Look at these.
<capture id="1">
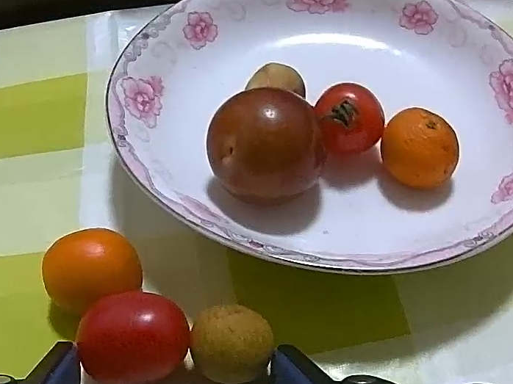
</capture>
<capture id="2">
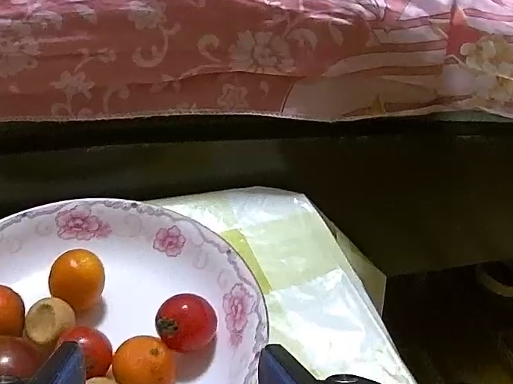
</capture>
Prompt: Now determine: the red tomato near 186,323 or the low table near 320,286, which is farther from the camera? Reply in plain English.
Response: Between the red tomato near 186,323 and the low table near 320,286, the object deeper in the scene is the low table.

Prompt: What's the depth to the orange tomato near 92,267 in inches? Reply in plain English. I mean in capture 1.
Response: The camera is separated from the orange tomato near 92,267 by 6.7 inches.

